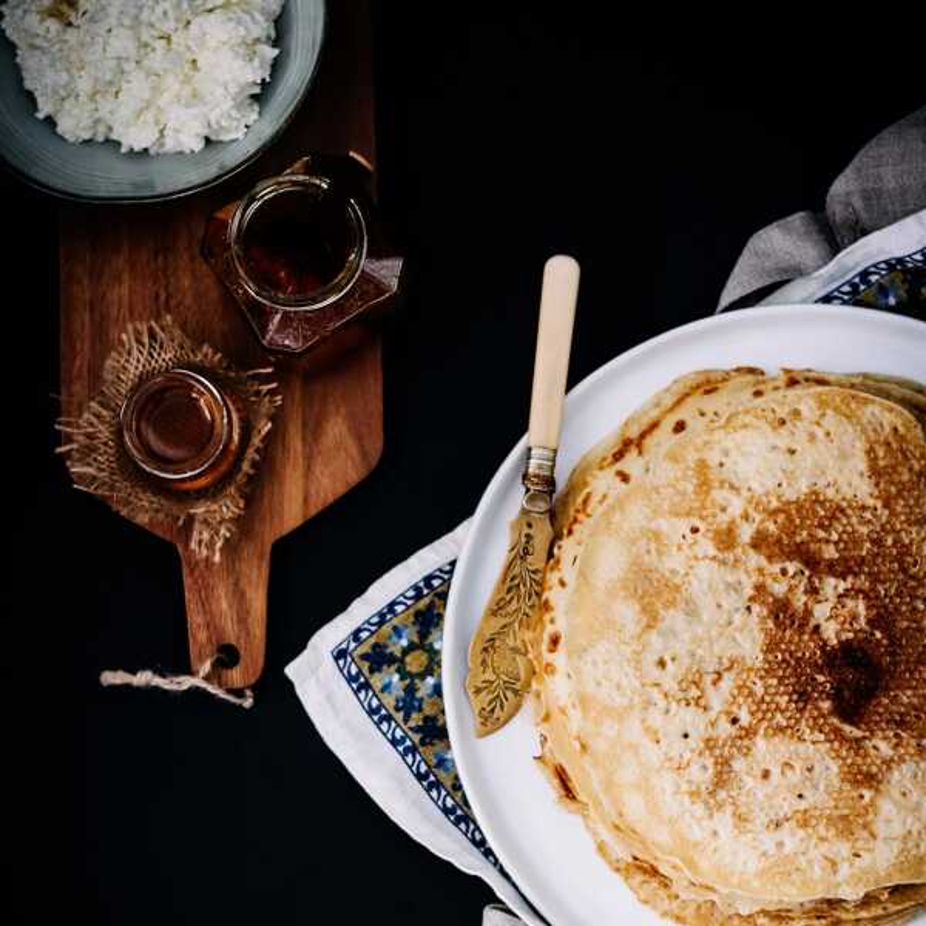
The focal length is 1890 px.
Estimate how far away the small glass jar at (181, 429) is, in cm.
74.8
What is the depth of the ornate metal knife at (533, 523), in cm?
70.9
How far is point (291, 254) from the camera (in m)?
0.732
